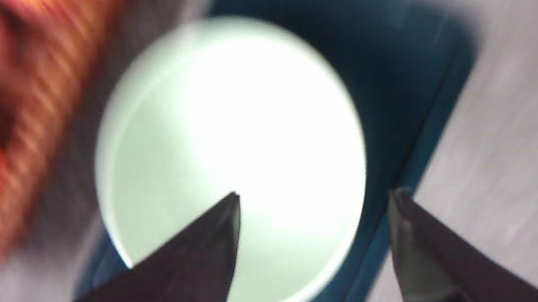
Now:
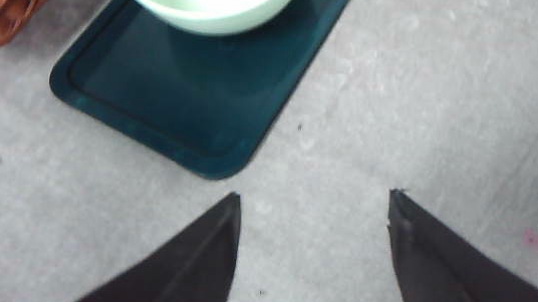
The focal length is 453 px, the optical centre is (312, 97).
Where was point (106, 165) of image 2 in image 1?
out of view
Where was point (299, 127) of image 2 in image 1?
out of view
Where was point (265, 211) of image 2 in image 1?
out of view
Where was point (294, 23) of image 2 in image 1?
hidden
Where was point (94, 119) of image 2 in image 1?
out of view
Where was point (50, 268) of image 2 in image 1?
out of view
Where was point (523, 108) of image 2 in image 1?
out of view
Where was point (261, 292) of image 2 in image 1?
out of view
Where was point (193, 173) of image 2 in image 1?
out of view
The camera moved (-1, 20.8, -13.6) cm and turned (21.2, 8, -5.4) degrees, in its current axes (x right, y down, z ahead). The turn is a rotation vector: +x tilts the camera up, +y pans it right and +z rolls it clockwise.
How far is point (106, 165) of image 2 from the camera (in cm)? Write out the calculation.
Match in image 1: out of view, so can't triangulate
Depth by eye ≈ 30.7 cm
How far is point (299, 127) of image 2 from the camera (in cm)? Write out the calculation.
Match in image 1: out of view, so can't triangulate
Depth by eye ≈ 31.1 cm
